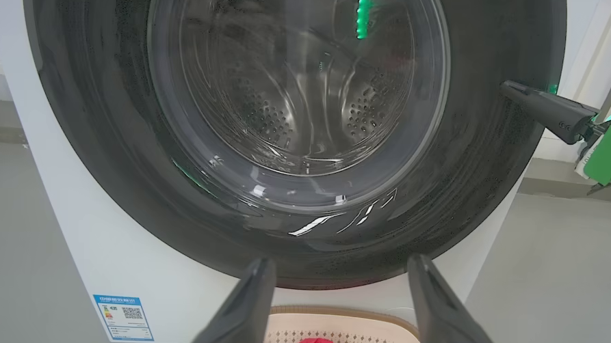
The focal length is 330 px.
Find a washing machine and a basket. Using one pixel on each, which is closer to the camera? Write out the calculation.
Washing machine: at (265, 113), depth ~ 41.5 cm
Basket: at (375, 339), depth ~ 54.3 cm
Compare the depths: 41.5 < 54.3
Answer: washing machine
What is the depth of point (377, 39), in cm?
36.2
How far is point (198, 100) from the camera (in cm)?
38.2
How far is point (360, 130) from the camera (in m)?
0.42
